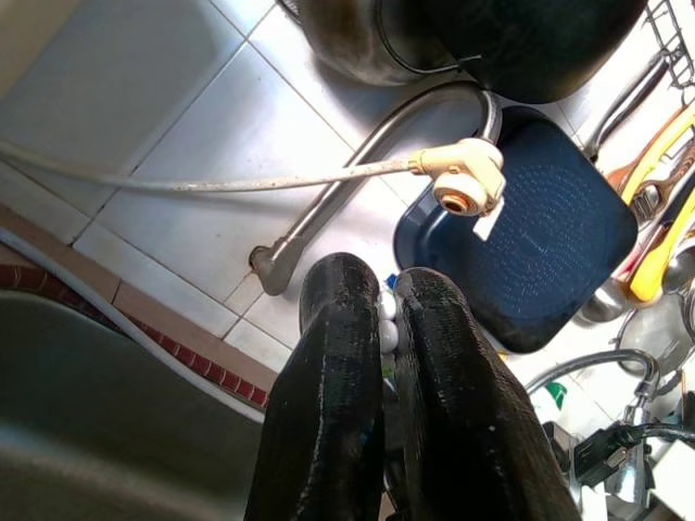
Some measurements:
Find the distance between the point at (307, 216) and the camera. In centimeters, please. 49.5 centimeters
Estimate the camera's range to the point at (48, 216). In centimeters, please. 42.4 centimeters
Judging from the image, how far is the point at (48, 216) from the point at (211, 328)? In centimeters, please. 20.5 centimeters
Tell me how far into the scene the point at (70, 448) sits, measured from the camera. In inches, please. 16.1 inches
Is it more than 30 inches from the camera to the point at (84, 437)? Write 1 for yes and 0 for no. 0
